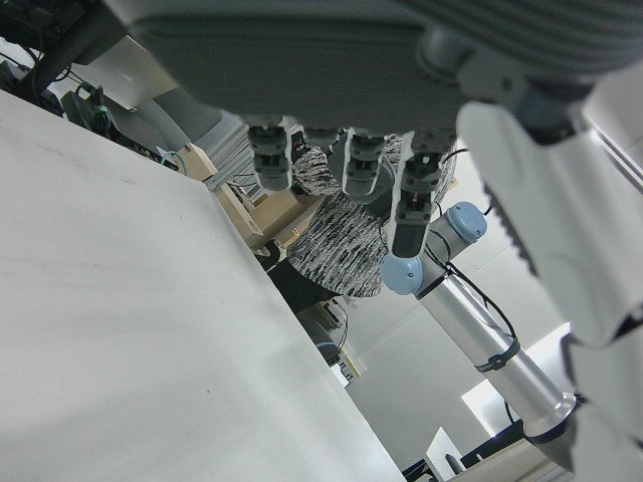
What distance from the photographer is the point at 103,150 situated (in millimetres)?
963

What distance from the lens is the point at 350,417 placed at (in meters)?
1.158

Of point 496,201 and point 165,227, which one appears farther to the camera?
point 165,227

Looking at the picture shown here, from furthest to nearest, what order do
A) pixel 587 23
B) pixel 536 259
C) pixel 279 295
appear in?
pixel 279 295 → pixel 536 259 → pixel 587 23

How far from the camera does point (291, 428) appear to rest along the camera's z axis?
85.2 cm

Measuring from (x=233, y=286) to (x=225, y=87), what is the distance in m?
1.007

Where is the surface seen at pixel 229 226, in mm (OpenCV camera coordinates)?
(-273, -37, 1357)

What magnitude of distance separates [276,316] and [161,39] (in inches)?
44.45

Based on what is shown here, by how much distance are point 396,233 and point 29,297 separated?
47.4cm

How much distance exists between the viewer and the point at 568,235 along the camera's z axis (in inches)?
3.09

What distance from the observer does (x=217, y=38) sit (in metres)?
0.082

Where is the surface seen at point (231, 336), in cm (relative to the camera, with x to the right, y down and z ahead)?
(-17.6, 18.9, 89.3)

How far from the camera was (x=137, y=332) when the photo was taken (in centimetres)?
65.0

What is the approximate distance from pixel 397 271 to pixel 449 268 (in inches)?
3.74

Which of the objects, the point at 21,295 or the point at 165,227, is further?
the point at 165,227

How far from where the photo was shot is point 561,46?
65 millimetres

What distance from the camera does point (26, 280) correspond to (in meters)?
0.538

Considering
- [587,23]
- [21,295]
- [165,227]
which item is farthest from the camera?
[165,227]

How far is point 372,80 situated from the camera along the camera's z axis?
0.088 metres

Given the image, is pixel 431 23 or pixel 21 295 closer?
pixel 431 23

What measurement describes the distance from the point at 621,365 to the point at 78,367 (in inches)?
21.92

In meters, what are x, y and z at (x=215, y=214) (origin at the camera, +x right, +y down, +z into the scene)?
(-0.305, -0.070, 1.316)
